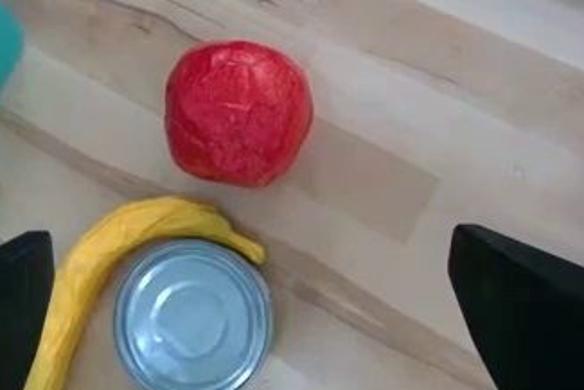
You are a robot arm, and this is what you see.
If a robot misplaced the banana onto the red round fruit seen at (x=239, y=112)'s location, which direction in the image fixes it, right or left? left
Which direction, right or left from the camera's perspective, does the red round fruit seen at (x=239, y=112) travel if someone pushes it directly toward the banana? left
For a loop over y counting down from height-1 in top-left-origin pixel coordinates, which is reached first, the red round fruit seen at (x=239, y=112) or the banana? the banana
